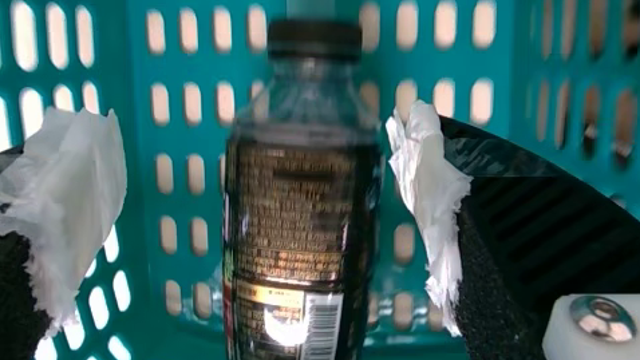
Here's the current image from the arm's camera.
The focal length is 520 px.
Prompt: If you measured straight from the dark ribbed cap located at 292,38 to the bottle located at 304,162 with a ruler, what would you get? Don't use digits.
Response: Fifty-two millimetres.

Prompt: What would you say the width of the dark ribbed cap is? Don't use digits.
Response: Fifteen millimetres.

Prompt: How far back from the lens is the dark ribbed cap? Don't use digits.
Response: Two hundred sixteen millimetres.

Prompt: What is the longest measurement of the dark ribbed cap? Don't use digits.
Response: Thirty-nine millimetres.

